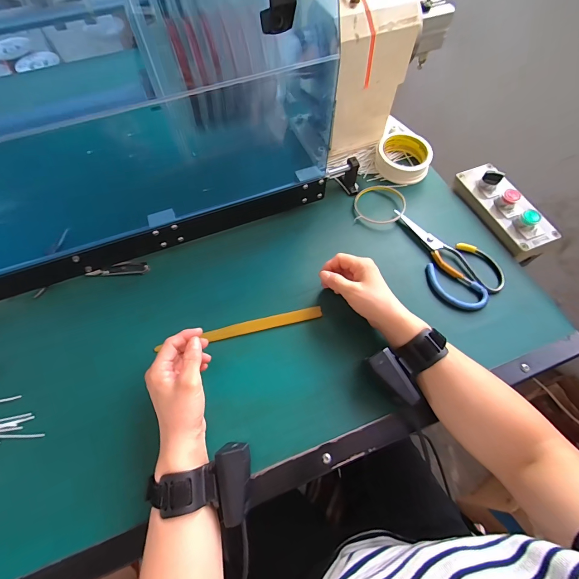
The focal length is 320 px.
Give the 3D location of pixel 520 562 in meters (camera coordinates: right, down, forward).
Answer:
(0.175, 0.207, 0.240)

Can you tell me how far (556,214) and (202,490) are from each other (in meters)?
1.35

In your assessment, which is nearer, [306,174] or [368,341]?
[368,341]

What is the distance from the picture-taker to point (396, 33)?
0.45m

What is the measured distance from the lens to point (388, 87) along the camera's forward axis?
52.0 centimetres

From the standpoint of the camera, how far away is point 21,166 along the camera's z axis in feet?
1.96

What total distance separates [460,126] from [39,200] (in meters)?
1.72

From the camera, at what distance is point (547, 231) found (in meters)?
0.50

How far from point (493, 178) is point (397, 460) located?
502mm

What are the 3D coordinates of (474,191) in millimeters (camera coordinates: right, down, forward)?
(319, -170, 548)

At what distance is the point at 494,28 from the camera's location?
1242mm

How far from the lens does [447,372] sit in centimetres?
35.7

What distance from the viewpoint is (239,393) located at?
407 mm

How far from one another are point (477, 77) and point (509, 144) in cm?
39.5

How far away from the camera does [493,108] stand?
4.393ft

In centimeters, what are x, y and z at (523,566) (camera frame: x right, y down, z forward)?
(17.6, 20.8, 23.8)

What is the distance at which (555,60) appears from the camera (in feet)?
3.28

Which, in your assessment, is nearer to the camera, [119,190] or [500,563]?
[500,563]

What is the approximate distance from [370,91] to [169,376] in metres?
0.52

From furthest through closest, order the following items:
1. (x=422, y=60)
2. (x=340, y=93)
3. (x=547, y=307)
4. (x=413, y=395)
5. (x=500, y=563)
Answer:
(x=422, y=60), (x=340, y=93), (x=547, y=307), (x=413, y=395), (x=500, y=563)

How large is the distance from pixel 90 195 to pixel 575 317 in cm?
148.1

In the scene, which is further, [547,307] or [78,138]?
[78,138]

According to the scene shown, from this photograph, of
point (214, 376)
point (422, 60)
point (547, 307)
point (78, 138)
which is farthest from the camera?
point (78, 138)
